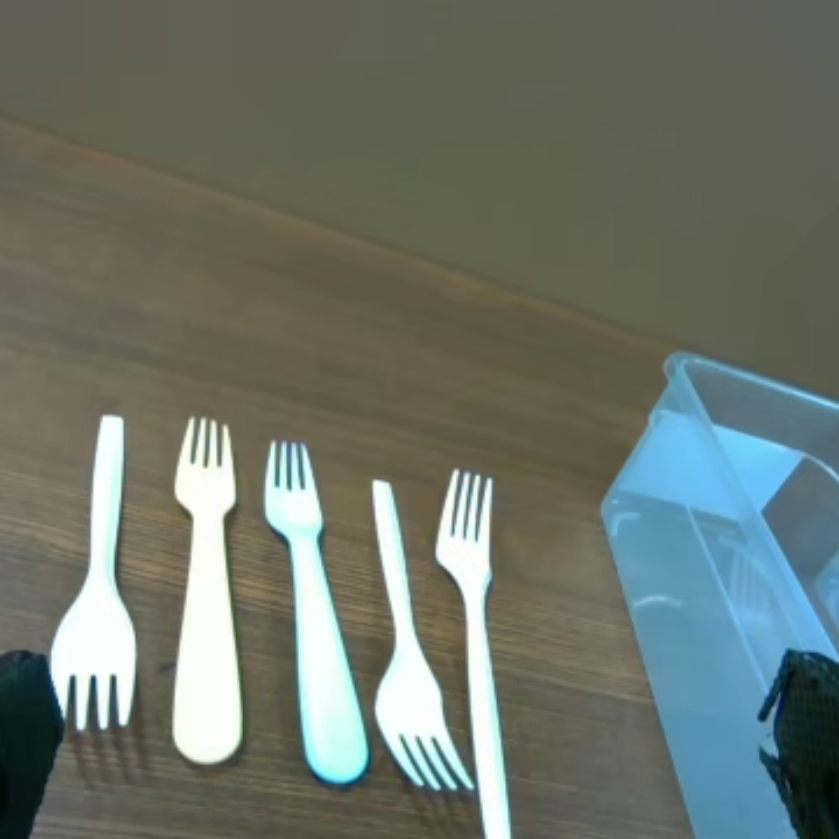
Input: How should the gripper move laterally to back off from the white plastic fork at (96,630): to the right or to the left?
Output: right
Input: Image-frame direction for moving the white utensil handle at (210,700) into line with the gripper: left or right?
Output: right
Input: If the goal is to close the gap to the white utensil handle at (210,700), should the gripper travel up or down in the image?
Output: down
